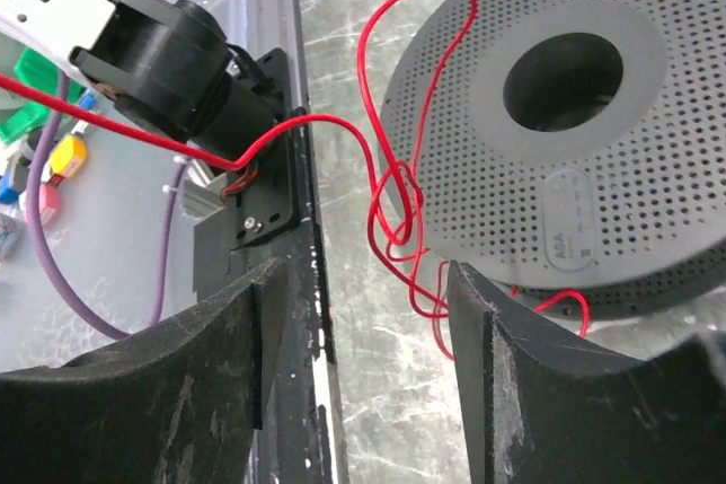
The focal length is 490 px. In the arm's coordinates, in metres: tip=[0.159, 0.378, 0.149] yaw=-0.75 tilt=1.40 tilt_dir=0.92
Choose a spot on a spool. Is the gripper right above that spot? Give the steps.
Spool: pixel (631, 168)
Spot straight below the gripper: (508, 358)
Gap right in the image: about 0.079 m
Gap up in the image: about 0.053 m
Image right, in the arm's axes = (cos(yaw), sin(yaw)) = (cos(-0.75), sin(-0.75)) = (0.732, -0.682)
Image up, in the arm's axes = (-sin(yaw), cos(yaw)) = (0.682, 0.732)
Move = gap right * image right + gap up * image up = 0.079 * (0.732, -0.682) + 0.053 * (0.682, 0.732) = (0.094, -0.015) m
New position = tip + move = (0.159, 0.378) + (0.094, -0.015) = (0.253, 0.363) m
Length of the move = sqrt(0.094^2 + (-0.015)^2) = 0.095 m
Lined up (within 0.02 m)? 0.095 >= 0.02, so no
